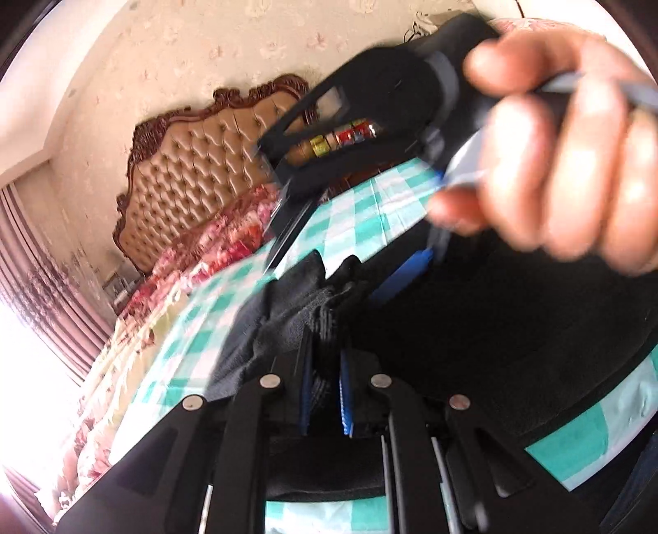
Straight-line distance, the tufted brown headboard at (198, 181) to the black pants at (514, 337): 1.80 m.
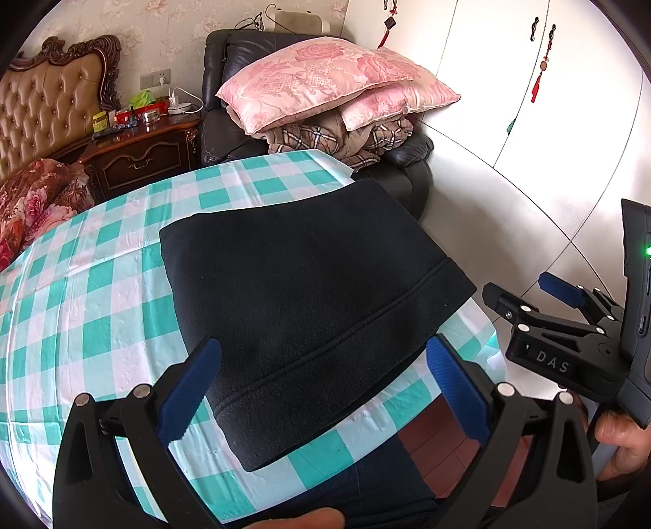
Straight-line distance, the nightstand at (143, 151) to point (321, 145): 0.75 m.
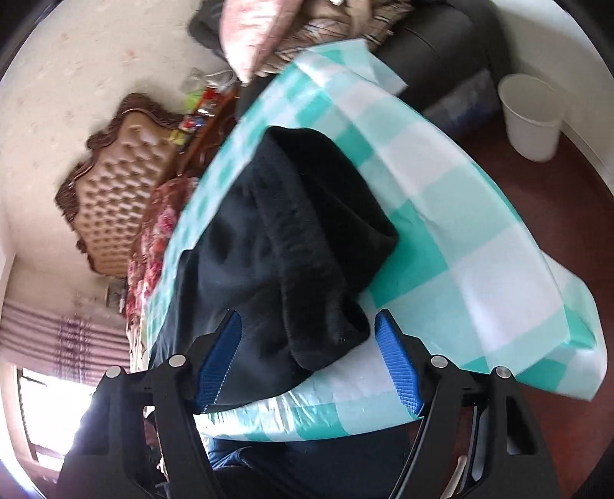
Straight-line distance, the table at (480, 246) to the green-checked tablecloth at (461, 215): 0.02 m.
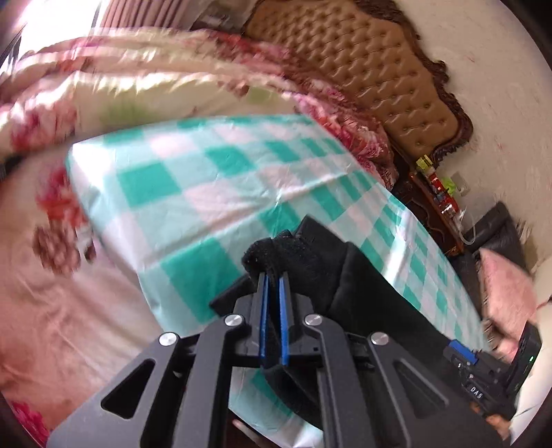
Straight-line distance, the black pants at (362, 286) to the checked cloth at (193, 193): 0.20 m.
